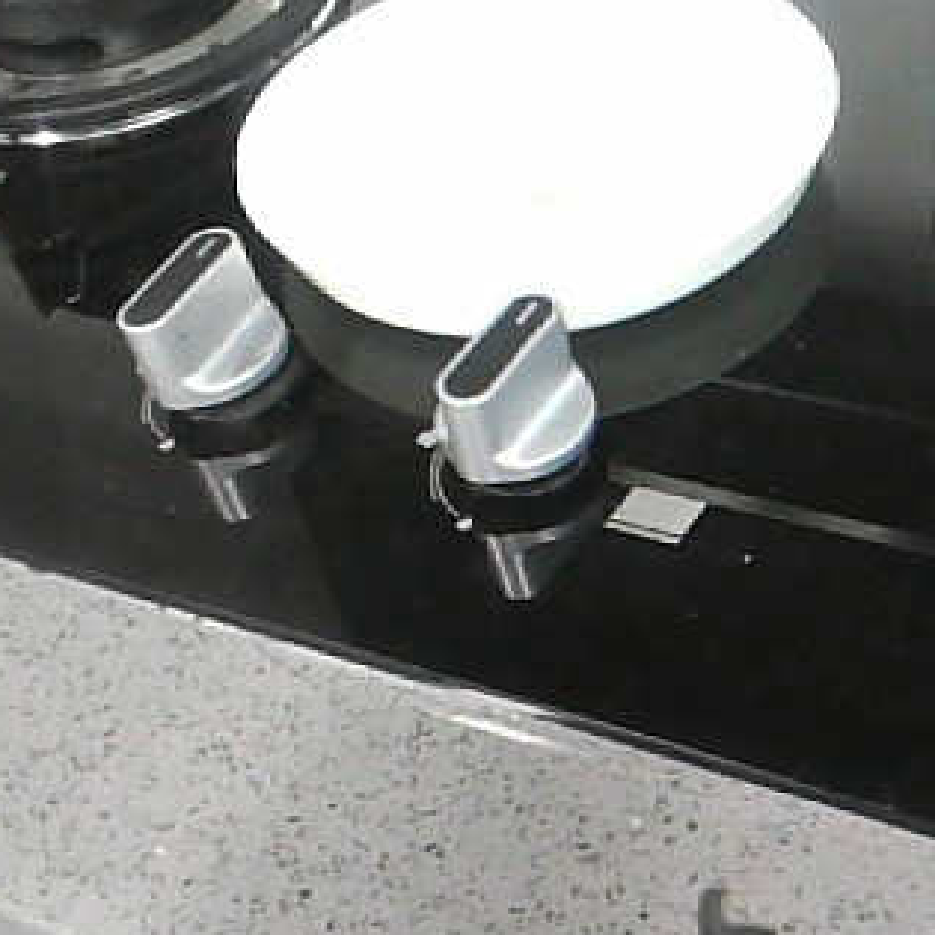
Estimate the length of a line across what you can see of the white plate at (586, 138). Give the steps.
Physical span ≈ 18.0 cm
Opposite edges: (238, 154), (820, 154)
Apparent span = 820 - 238 = 582 px
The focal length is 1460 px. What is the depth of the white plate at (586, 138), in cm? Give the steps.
Distance from the camera = focal length * physical span / apparent span = 1460 * 18.0 / 582 = 45.2 cm
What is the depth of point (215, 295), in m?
0.40
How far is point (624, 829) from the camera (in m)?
0.32
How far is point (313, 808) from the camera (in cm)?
33.5
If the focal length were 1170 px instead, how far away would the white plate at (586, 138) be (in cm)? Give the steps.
Distance from the camera = focal length * physical span / apparent span = 1170 * 18.0 / 582 = 36.2 cm
